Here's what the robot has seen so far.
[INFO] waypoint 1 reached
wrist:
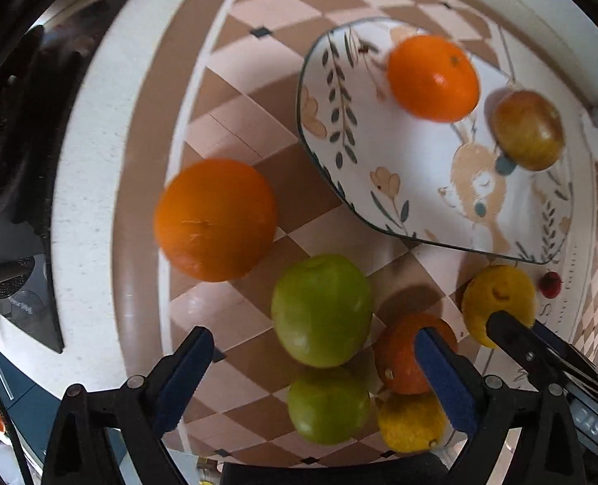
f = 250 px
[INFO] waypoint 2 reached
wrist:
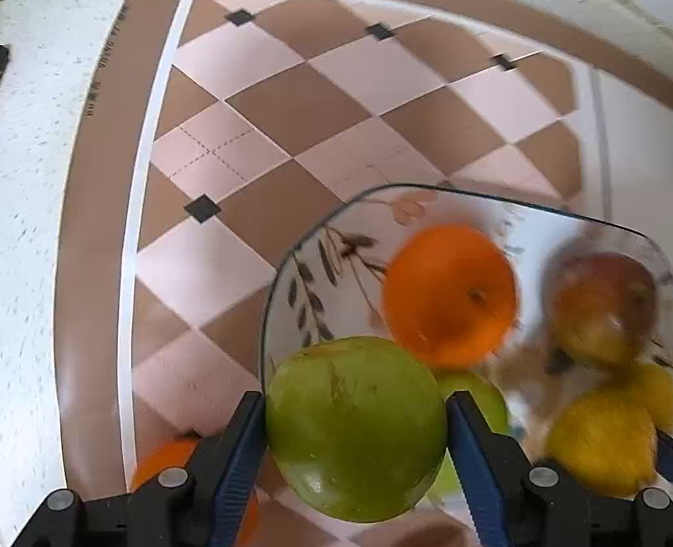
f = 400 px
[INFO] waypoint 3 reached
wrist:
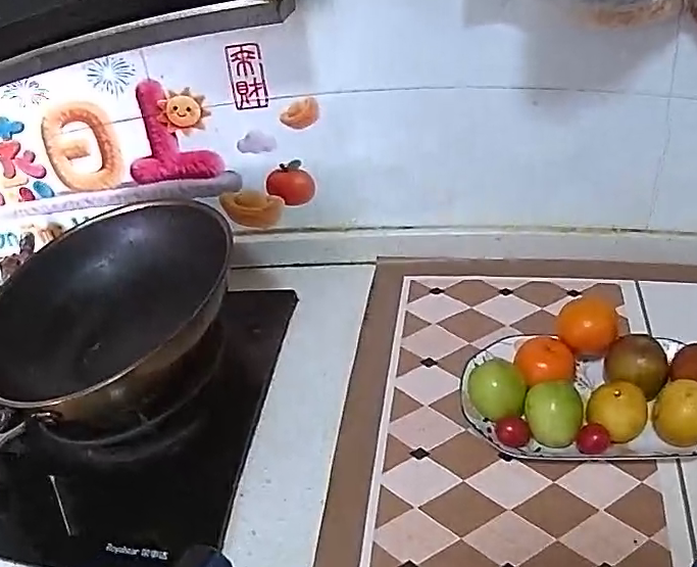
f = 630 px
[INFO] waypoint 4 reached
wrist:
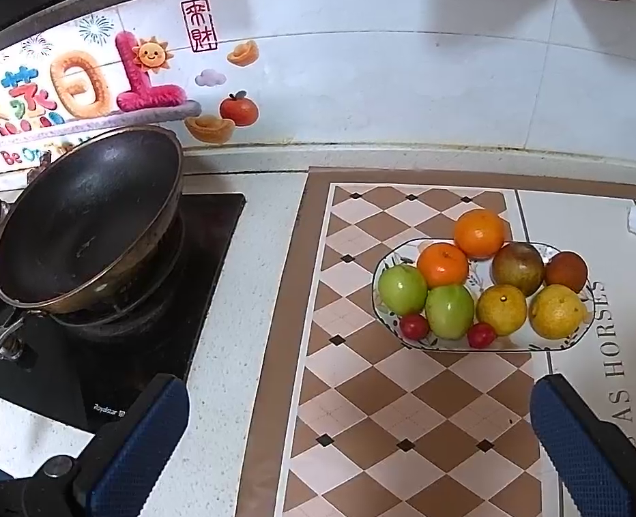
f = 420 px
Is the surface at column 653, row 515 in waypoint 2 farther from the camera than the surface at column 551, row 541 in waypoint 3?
No.

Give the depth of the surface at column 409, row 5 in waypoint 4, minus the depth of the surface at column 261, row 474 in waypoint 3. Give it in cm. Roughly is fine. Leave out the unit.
-14

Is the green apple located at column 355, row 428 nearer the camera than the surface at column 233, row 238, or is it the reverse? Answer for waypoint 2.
green apple located at column 355, row 428

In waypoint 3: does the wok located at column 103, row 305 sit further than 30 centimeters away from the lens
Yes.

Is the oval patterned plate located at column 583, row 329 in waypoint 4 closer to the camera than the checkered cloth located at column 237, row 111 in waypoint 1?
No.

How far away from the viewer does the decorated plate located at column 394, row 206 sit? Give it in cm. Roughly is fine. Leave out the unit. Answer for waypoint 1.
14

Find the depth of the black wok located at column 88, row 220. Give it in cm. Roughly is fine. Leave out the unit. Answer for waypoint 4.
57

